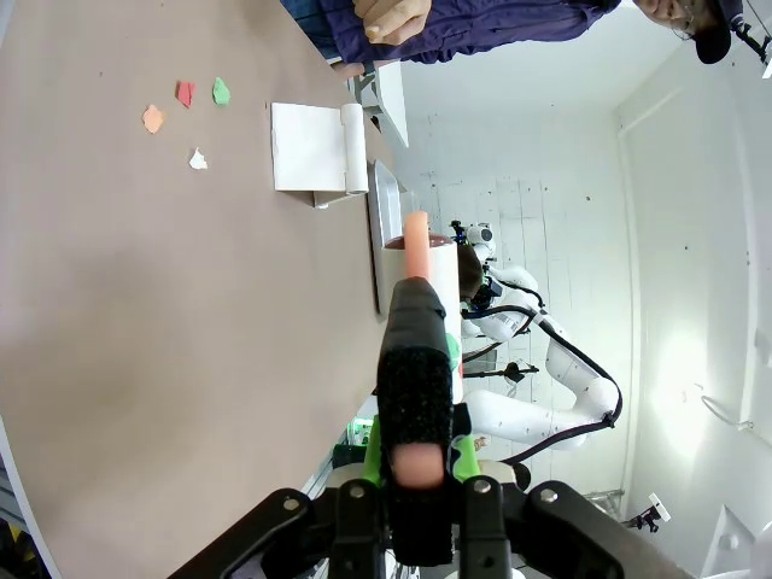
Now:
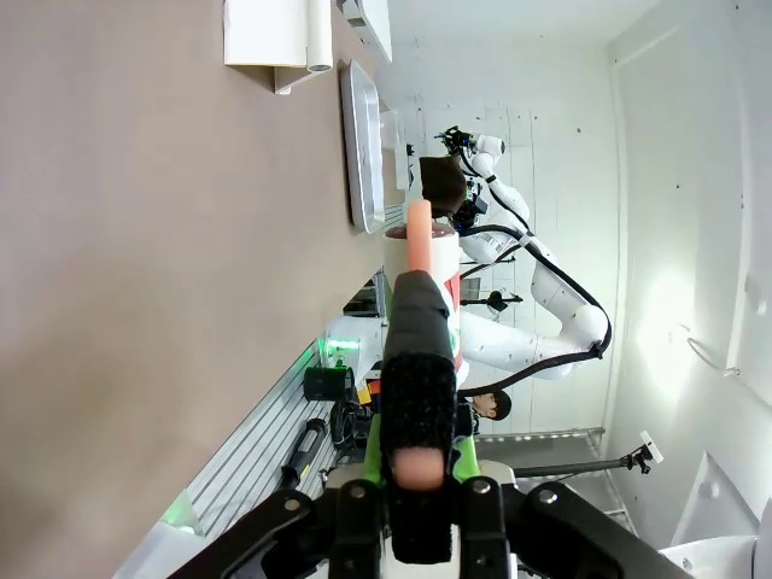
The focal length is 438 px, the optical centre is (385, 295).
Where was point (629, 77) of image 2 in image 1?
[634, 143]
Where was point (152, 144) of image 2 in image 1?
[226, 272]
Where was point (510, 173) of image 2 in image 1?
[523, 244]
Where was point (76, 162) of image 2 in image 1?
[173, 296]
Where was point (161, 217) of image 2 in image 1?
[234, 334]
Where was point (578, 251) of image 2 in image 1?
[592, 318]
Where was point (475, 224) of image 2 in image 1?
[491, 306]
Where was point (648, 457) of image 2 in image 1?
[656, 517]
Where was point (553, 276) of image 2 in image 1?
[566, 352]
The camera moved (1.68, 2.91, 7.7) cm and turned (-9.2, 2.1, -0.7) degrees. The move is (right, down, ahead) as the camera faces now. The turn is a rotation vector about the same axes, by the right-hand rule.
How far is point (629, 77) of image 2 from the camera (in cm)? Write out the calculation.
Same point in image 1: (634, 143)
Lens distortion: too large to triangulate
Depth ≈ 295.4 cm
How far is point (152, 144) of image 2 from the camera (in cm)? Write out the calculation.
Same point in image 1: (226, 272)
Lens distortion: too large to triangulate
Depth ≈ 26.5 cm
